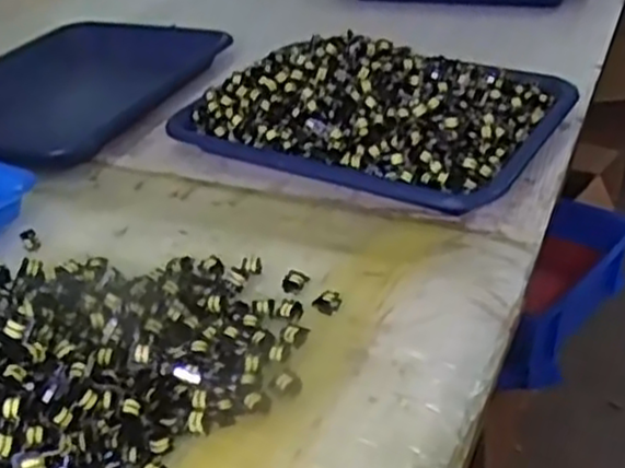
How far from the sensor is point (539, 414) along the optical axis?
4.139 ft

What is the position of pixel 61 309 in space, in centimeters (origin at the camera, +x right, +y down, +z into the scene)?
(-14.4, 4.4, 44.9)

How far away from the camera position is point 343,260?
550mm

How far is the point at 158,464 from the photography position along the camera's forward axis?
396mm

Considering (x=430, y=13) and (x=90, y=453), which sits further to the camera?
(x=430, y=13)

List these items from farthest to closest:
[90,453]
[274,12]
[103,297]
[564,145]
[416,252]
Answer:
[274,12] > [564,145] > [416,252] > [103,297] > [90,453]

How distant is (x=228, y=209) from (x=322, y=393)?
0.241 metres

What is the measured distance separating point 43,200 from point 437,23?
0.608 m

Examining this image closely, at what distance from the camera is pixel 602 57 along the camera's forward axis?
101.7cm

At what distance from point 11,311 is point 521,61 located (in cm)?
81.7

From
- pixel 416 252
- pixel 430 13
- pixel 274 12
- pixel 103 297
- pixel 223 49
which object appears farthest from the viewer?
pixel 274 12

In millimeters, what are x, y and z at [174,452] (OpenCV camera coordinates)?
(-72, 114, 408)

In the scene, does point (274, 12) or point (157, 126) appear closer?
point (157, 126)

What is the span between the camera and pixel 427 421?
17.06 inches

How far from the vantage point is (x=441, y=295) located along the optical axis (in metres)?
0.505

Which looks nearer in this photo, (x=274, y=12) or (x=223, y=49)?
(x=223, y=49)

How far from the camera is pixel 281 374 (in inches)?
17.37

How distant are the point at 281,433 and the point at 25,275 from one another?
23.7 centimetres

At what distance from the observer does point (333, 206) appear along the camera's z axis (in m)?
0.648

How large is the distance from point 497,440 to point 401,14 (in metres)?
0.688

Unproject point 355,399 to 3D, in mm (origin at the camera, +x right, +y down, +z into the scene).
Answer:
(24, 93, 437)

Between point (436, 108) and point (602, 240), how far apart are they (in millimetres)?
407

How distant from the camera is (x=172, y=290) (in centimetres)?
49.2
